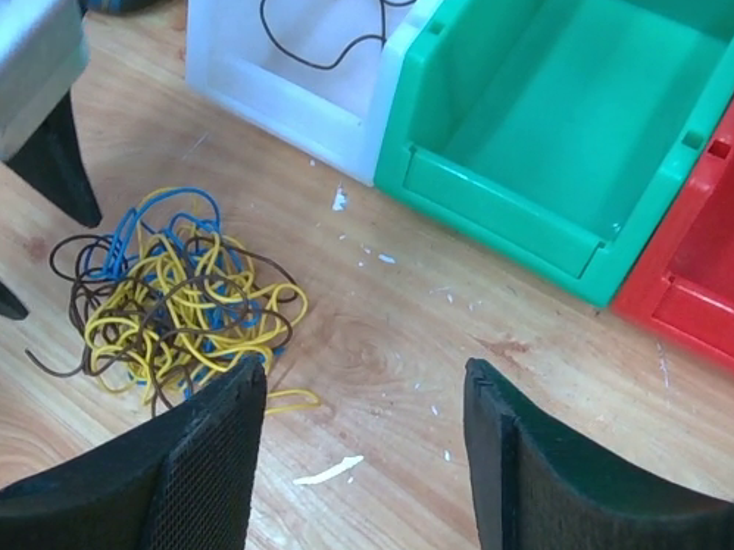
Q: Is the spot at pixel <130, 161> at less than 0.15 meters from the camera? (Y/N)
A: N
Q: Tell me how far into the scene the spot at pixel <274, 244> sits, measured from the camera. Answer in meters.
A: 0.334 meters
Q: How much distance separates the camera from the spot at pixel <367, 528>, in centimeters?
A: 28.0 centimeters
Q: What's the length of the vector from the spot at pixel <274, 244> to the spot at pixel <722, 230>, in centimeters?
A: 22.1 centimeters
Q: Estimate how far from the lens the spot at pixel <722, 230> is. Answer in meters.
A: 0.292 meters
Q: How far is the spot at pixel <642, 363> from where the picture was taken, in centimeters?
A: 28.2 centimeters
